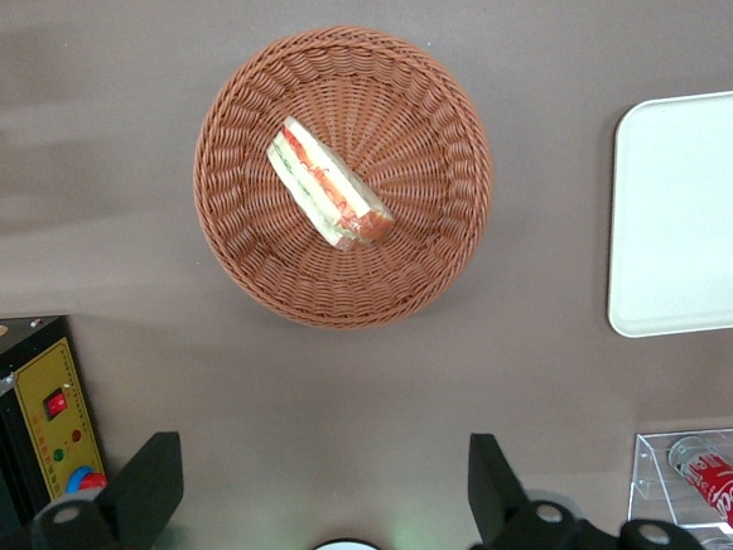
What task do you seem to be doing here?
Probably moving food items between containers
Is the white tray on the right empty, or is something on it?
Empty, as far as it shows
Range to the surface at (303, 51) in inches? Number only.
17.7
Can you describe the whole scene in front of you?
I'm looking down at a grey surface with a round brown wicker basket holding a wrapped sandwich. A white tray sits to the right, with a clear container holding a red-labelled bottle below it. At the lower left is a black device with a yellow panel, and my dark gripper fingers show along the bottom edge.
